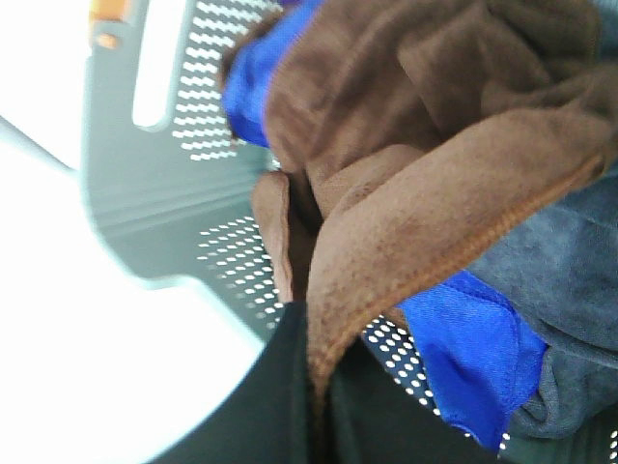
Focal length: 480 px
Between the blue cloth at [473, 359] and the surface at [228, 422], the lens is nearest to the surface at [228, 422].
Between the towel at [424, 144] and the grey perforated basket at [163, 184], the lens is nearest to the towel.
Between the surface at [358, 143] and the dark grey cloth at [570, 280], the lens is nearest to the dark grey cloth at [570, 280].
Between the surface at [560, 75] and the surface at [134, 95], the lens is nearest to the surface at [560, 75].
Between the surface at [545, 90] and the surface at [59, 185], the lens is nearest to the surface at [545, 90].
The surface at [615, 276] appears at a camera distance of 26.0 cm.
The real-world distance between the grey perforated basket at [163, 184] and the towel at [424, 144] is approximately 19.6 cm.
